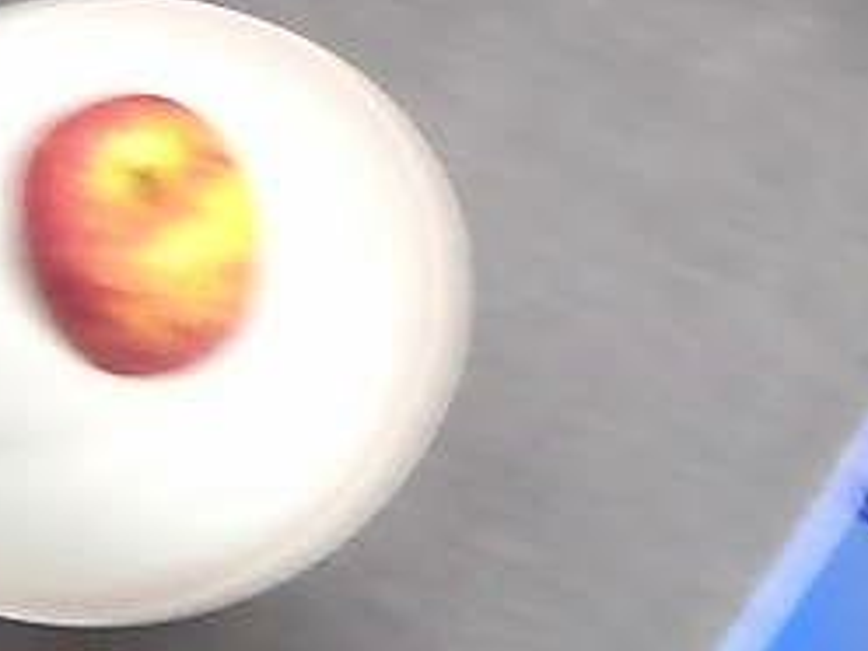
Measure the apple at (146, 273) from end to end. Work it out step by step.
Physical span ≈ 7.8 cm
Opposite edges: (117, 100), (163, 373)
Apparent span = √((163 − 117)² + (373 − 100)²) = 277 px
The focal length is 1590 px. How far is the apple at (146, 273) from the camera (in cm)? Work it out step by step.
Distance = focal length × physical span ÷ apparent span = 1590 × 7.8 ÷ 277 = 44.8 cm
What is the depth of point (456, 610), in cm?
44.7
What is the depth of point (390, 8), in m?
0.527
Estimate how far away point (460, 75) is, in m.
0.516
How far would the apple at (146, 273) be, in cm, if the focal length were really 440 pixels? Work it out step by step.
Distance = focal length × physical span ÷ apparent span = 440 × 7.8 ÷ 277 = 12.4 cm
